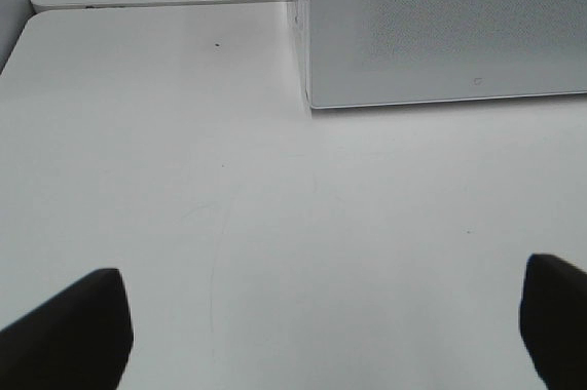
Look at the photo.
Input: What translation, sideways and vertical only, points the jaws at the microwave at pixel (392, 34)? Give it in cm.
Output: right 6.5 cm / up 3.8 cm
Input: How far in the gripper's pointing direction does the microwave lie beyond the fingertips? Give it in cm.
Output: 37.9 cm
